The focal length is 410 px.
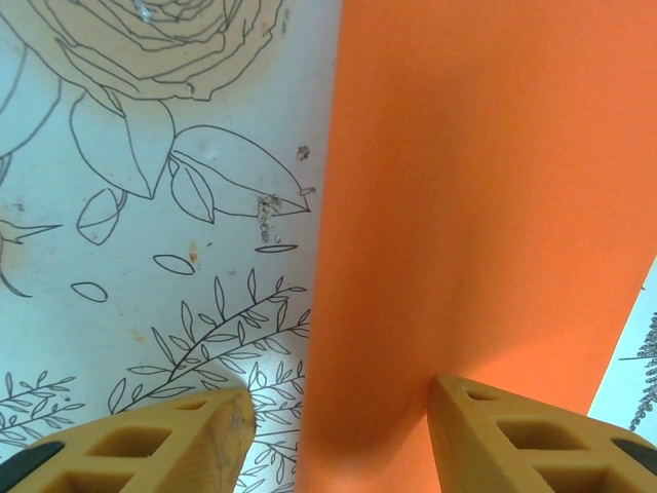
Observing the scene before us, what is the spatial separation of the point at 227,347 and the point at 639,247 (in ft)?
0.33

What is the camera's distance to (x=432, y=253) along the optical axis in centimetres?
8.3

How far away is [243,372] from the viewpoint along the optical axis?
0.286 ft

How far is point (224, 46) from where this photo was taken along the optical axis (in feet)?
0.21

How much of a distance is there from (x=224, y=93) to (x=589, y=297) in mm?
98

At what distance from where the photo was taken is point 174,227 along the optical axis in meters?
0.07

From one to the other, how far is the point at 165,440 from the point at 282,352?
0.03 m

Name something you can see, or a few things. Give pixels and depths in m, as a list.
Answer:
- paper (482, 205): 0.082 m

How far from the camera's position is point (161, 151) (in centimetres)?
6.7

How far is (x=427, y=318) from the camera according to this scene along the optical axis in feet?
0.29

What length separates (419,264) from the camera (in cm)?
8.4

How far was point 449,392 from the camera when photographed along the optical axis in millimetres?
80

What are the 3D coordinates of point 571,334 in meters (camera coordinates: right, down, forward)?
(0.064, 0.023, 0.104)

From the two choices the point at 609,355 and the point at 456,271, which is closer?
the point at 456,271

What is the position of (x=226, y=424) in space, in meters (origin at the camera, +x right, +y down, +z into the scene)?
(-0.020, 0.037, 0.084)

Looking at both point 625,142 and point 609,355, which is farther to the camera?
point 609,355

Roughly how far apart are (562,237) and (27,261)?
10.7 cm

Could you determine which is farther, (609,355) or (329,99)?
(609,355)
